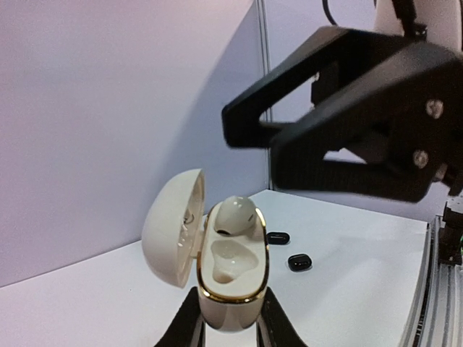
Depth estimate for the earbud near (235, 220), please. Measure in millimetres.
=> About 84 mm.
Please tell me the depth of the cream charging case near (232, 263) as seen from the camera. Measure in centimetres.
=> 7.3 cm, roughly.
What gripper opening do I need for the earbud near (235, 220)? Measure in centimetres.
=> About 1.4 cm.
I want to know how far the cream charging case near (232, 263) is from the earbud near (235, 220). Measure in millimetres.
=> Around 16 mm.
